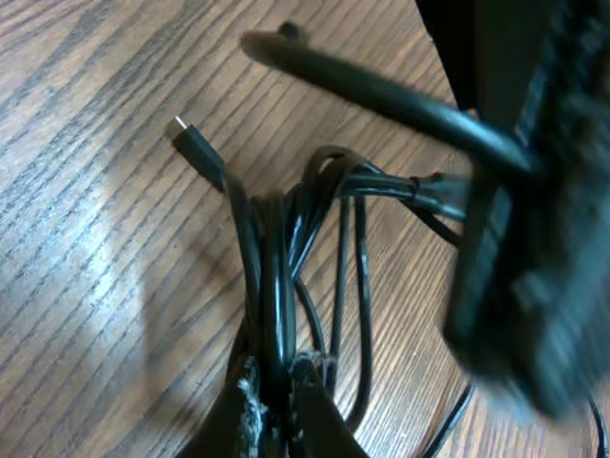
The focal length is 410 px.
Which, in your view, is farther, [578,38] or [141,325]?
[141,325]

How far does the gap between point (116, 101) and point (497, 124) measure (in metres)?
0.160

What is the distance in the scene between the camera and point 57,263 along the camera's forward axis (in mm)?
149

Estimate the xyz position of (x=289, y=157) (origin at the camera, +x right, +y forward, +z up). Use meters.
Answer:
(-0.009, 0.214, 0.037)

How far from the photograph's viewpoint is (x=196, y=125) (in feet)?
0.623

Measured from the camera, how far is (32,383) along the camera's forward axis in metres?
0.137

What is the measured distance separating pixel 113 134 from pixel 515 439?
29.2 centimetres

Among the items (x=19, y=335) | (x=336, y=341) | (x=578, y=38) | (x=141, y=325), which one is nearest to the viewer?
(x=578, y=38)

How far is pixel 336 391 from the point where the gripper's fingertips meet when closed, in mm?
119

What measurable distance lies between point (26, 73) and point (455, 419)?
10.80 inches

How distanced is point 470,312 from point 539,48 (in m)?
0.040

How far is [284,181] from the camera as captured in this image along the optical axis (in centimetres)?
21.0

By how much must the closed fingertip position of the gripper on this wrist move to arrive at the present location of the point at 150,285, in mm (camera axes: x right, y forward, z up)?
(-57, 70, 11)

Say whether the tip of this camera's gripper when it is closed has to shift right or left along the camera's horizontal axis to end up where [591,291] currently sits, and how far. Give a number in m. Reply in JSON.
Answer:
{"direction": "right", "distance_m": 0.042}

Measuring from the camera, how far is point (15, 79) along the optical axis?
152 mm

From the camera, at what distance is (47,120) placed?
6.13 inches

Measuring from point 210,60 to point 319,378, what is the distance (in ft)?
0.563

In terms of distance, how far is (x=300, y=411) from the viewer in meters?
0.067

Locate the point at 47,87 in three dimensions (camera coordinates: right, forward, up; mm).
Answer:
(-102, 158, 56)

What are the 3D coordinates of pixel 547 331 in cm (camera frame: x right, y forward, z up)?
(2.9, 5.1, -1.2)

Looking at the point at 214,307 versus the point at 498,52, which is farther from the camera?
the point at 214,307

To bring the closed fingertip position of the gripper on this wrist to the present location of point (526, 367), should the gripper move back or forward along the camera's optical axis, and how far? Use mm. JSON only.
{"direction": "back", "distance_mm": 44}

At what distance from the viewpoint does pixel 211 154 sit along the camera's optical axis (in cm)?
19.0

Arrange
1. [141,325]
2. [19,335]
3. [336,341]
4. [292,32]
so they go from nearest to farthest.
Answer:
[19,335], [141,325], [336,341], [292,32]

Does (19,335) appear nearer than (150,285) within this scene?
Yes

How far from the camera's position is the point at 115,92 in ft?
0.565

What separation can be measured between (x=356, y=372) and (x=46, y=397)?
13.8 cm
